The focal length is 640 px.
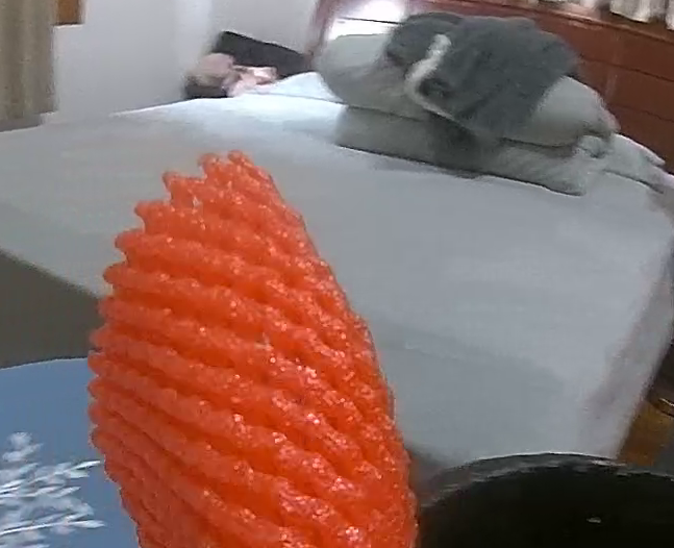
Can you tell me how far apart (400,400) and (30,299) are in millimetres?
567

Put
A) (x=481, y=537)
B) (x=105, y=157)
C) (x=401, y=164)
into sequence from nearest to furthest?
1. (x=481, y=537)
2. (x=105, y=157)
3. (x=401, y=164)

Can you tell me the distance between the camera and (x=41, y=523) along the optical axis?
0.981 ft

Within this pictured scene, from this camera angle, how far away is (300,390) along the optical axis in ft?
0.368

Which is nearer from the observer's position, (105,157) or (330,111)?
(105,157)

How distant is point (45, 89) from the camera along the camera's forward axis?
212.3 centimetres

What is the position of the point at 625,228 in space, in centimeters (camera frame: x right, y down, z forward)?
(59.8, -11.6, 124.1)

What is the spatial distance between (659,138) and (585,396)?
1802 millimetres

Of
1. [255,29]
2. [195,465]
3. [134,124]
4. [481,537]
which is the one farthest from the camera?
[255,29]

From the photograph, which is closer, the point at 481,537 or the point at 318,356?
the point at 318,356

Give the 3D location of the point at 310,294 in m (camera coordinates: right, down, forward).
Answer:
(-0.005, 0.004, 0.128)

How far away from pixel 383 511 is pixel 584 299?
773mm

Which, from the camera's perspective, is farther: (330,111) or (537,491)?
(330,111)

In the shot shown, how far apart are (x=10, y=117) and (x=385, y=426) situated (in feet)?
7.656

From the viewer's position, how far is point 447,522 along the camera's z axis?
1.076 ft

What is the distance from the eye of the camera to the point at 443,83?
136.8cm

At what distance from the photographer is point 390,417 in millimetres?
123

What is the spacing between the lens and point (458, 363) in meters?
0.602

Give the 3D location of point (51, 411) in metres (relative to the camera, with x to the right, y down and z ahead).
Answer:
(-0.194, 0.087, 0.396)

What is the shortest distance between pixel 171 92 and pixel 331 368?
2.924 meters

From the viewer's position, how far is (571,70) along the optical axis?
149.5 centimetres

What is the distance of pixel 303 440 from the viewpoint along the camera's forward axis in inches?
4.20

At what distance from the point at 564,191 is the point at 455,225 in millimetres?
524
